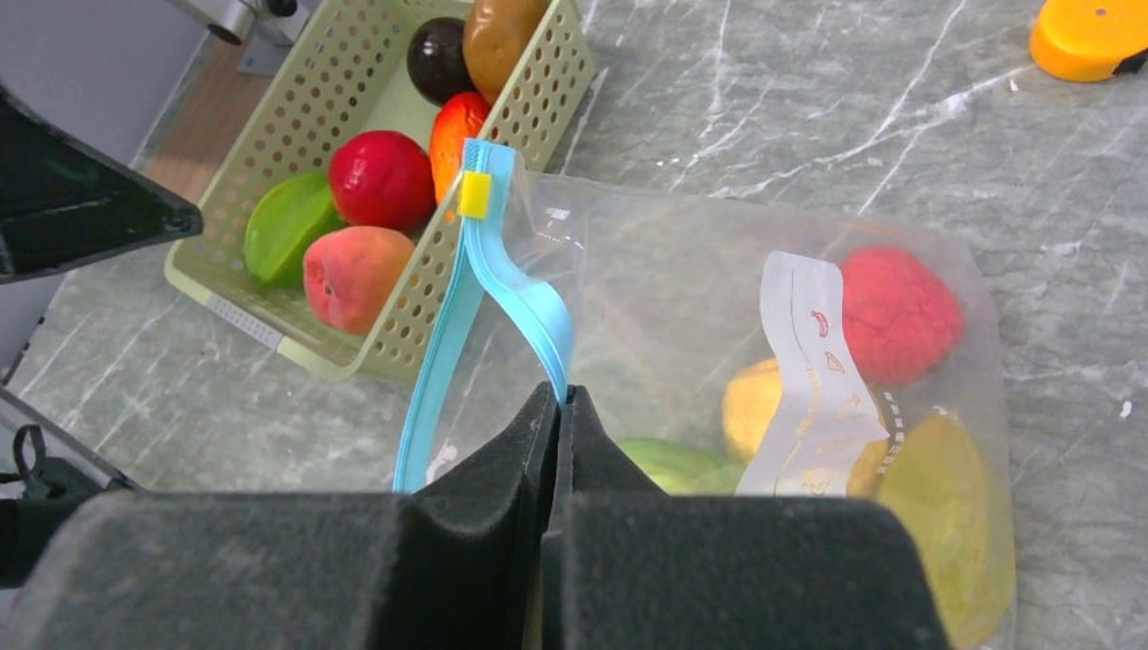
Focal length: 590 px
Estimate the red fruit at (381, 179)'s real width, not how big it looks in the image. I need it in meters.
approx. 0.071 meters

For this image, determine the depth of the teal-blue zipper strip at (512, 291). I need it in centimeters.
approx. 13.9 centimeters

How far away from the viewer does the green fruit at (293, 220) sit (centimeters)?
approx. 44.1 centimeters

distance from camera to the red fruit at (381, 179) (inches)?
approx. 15.6 inches

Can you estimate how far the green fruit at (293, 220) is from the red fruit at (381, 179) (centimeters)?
approx. 9.6 centimeters

